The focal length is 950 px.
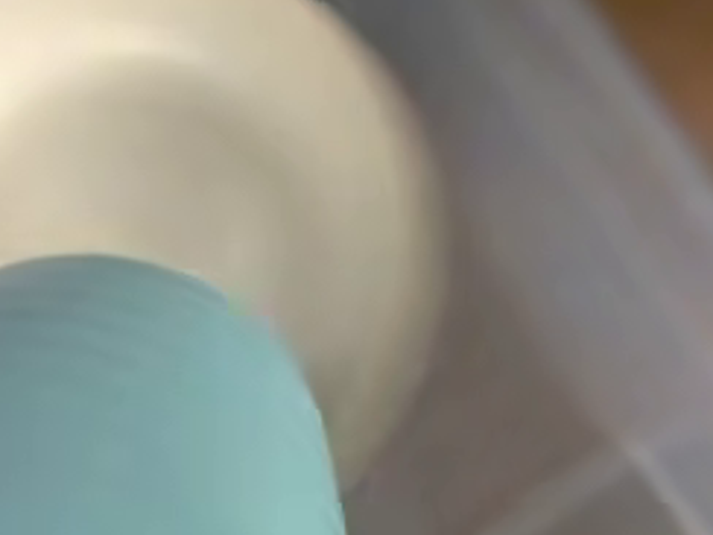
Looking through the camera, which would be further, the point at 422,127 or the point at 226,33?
the point at 422,127

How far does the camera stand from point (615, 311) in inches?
15.07

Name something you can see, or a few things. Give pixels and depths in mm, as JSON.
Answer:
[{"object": "cream bowls", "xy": [106, 103], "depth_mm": 352}]

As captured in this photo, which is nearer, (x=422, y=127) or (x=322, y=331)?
(x=322, y=331)

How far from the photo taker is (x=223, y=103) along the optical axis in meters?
0.35

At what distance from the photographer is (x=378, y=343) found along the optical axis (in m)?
0.33

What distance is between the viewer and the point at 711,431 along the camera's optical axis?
1.228ft

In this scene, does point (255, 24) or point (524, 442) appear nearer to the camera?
point (255, 24)

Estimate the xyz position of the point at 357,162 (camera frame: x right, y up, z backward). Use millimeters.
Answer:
(1, 36, -332)

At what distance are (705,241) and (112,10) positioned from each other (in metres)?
0.25

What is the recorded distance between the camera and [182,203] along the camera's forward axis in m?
0.36

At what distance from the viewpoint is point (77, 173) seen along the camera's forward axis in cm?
35.4

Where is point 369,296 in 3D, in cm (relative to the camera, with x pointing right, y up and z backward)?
(0.5, -1.0, -33.7)

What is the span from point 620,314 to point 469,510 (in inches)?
3.93

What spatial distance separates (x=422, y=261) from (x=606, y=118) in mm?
124

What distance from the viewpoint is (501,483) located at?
0.37m

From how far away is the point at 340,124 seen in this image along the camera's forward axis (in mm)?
331
